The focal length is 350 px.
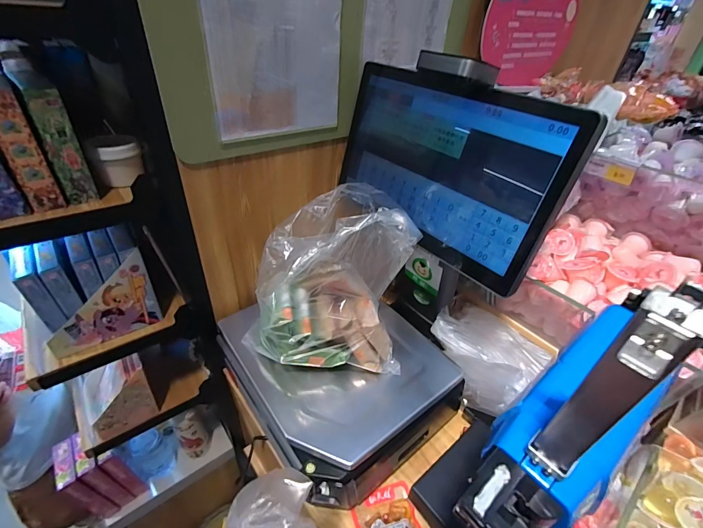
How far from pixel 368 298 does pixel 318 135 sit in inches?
11.87

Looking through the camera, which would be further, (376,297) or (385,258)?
(376,297)

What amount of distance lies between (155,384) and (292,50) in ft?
2.582

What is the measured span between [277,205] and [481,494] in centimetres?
53.1

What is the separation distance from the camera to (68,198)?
46.9cm

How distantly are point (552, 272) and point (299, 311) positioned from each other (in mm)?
409

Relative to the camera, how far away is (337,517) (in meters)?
0.544

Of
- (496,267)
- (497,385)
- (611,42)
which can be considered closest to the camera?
(496,267)

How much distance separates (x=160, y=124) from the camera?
0.457m

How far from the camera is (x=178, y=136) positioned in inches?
18.75

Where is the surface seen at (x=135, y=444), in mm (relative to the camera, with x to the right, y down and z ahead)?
(-525, 440, 849)

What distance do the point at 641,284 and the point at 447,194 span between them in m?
0.331

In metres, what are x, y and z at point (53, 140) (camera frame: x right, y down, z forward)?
(-0.368, -0.152, 0.431)

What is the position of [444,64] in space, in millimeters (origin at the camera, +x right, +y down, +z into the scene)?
(118, -251, 439)

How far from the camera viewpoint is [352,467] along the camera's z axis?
1.561 feet

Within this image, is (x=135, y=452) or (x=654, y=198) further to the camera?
(x=135, y=452)

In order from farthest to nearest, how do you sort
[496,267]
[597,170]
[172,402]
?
[172,402] > [597,170] > [496,267]

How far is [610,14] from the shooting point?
41.10 inches

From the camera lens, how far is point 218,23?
43.5 centimetres

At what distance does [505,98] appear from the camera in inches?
17.23

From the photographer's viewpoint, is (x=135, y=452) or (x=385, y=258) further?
(x=135, y=452)

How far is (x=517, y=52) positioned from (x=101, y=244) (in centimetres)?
94.5

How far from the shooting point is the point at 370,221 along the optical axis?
0.463m
